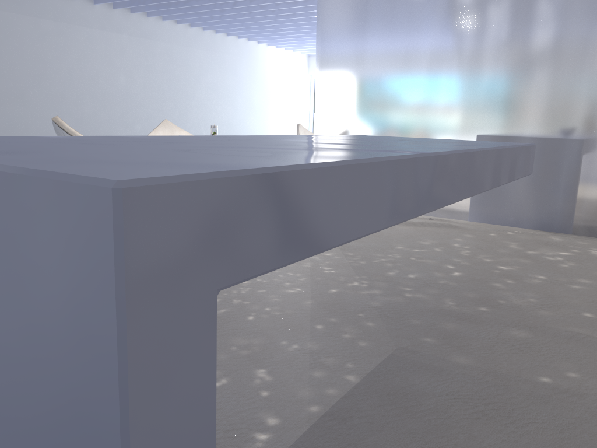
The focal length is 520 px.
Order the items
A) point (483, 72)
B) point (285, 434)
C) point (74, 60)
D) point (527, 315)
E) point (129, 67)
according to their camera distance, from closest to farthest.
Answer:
point (285, 434) → point (527, 315) → point (483, 72) → point (74, 60) → point (129, 67)

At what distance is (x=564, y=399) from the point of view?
730mm

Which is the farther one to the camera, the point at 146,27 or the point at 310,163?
the point at 146,27

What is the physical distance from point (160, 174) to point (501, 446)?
562mm

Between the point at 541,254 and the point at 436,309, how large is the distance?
2.36 feet

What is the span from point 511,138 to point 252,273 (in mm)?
2081

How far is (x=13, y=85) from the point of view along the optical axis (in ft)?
23.6

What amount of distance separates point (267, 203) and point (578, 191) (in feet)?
6.86

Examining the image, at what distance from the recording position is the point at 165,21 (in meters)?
9.26

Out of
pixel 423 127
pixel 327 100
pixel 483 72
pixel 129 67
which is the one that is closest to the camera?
pixel 483 72

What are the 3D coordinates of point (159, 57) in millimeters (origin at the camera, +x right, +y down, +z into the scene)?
(-2488, -2978, 9250)

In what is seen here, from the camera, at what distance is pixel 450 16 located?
2.20 meters

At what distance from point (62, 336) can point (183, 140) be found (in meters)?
0.41

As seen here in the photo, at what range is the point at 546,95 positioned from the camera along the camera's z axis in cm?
205

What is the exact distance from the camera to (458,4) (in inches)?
85.8

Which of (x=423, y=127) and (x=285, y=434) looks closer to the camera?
(x=285, y=434)

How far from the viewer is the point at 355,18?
243 centimetres

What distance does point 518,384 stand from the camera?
30.3 inches

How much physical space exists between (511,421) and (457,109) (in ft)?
5.94

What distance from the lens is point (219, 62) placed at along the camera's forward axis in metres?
10.6

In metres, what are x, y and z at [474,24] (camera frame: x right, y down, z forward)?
(0.73, -0.83, 2.14)

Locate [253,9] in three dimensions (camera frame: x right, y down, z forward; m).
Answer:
(-0.70, -3.37, 8.11)
